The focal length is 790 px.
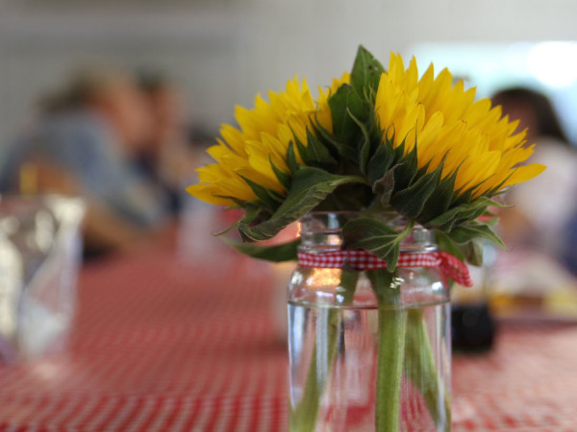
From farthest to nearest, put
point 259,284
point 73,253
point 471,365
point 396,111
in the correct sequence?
point 259,284 > point 73,253 > point 471,365 > point 396,111

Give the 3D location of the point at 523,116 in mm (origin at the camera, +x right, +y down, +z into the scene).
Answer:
(1024, -435, 3383)

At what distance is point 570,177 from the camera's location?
2953 millimetres

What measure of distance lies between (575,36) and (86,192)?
5286 millimetres

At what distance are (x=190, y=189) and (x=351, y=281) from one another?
105 millimetres

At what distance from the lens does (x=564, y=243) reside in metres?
2.18

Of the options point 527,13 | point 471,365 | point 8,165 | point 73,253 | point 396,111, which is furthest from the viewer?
point 527,13

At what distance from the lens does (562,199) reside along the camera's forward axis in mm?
2814

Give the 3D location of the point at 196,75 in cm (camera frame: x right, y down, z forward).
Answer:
(-94, -146, 835)

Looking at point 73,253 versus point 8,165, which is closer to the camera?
point 73,253

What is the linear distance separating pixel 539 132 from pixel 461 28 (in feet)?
12.7

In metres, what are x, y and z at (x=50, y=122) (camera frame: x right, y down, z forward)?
(-1.02, -0.41, 3.55)

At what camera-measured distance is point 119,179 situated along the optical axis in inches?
148

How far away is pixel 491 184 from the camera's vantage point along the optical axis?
422 millimetres

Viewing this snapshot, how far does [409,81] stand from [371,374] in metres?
0.16

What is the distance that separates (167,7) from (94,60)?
3.85ft

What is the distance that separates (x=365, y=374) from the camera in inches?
17.1

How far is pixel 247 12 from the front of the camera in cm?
750

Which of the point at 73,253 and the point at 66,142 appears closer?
the point at 73,253

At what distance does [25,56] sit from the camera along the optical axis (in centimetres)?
877

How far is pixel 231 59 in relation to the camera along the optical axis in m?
8.27

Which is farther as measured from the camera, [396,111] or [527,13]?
[527,13]

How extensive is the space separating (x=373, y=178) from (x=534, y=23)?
23.6 feet
